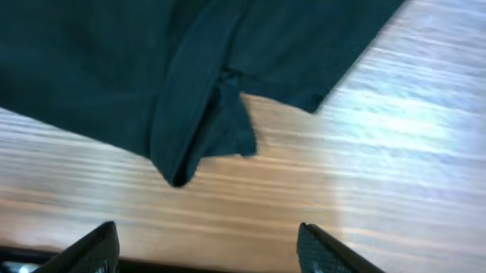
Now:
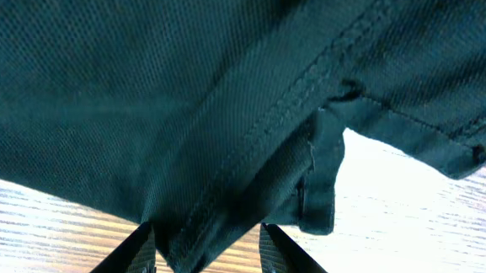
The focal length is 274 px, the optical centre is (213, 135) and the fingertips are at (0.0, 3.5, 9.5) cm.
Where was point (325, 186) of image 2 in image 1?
[244, 127]
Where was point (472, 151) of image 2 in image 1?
[311, 96]
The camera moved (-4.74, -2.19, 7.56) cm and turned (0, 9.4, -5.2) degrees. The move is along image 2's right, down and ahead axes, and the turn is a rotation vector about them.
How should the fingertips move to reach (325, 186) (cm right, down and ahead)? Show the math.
Match in image 1: (244, 127)
Lens distortion: small
With the camera's turn undone = (244, 127) rotated by (0, -9.4, 5.2) degrees = (200, 128)
Shift in x = 200 - 325 = -125 px
Pixels from centre = 200 - 213 = -13 px
Depth = (focal length * move right - pixels from centre * move ahead) / shift = (274 * (-4.74) - (-13) * 7.56) / (-125) = (-1298.76 - (-98.28)) / (-125) = -1200.48 / (-125) = 9.6 cm
Right of the camera = (x - centre x) * depth / focal length = (325 - 213) * 9.6 / 274 = 3.9 cm
Down from the camera = (y - centre y) * depth / focal length = (186 - 135) * 9.6 / 274 = 1.8 cm
Offset = (right, down, depth) - fingertips = (3.9, 1.8, 9.6) - (0.0, 3.5, 9.5) = (3.9, -1.7, 0.1) cm
Between the fingers? maybe
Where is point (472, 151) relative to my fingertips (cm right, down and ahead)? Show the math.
Match in image 1: (311, 96)
Lens distortion: small
With the camera's turn undone = (311, 96) rotated by (0, -9.4, 5.2) degrees = (266, 104)
Shift in x = 266 - 472 = -206 px
Pixels from centre = 266 - 213 = 53 px
Depth = (focal length * move right - pixels from centre * move ahead) / shift = (274 * (-4.74) - 53 * 7.56) / (-206) = (-1298.76 - 400.68) / (-206) = -1699.44 / (-206) = 8.2 cm
Right of the camera = (x - centre x) * depth / focal length = (472 - 213) * 8.2 / 274 = 7.8 cm
Down from the camera = (y - centre y) * depth / focal length = (151 - 135) * 8.2 / 274 = 0.5 cm
Offset = (right, down, depth) - fingertips = (7.8, 0.5, 8.2) - (0.0, 3.5, 9.5) = (7.8, -3.0, -1.3) cm
Between the fingers? no
